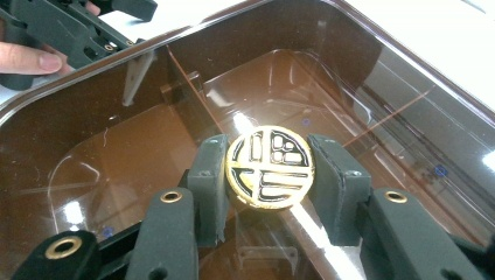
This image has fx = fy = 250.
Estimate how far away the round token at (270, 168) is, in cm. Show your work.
Actual size ≈ 3.1 cm
Edges: (270, 125), (270, 208)
Size in pixels = 208 - 125 = 83 px
Distance = focal length · actual size / size in pixels = 250 · 3.1 / 83 = 9.3 cm
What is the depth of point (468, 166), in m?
0.157
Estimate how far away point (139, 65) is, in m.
0.176
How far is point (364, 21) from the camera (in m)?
0.175
